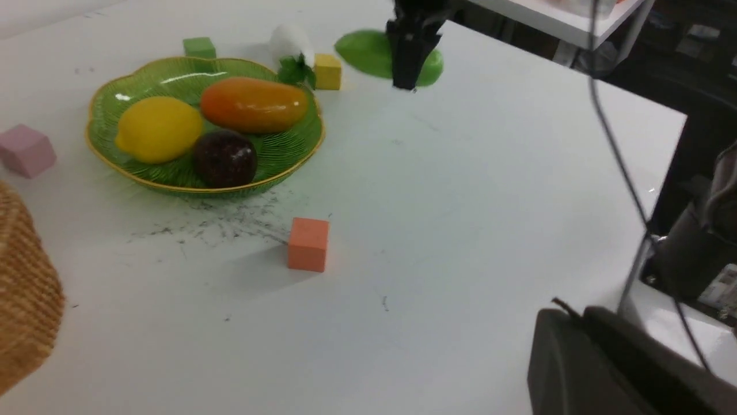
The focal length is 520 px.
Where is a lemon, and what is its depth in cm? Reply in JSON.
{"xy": [159, 124], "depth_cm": 50.4}
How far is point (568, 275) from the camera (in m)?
0.506
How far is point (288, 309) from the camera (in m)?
0.444
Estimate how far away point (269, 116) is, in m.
0.564
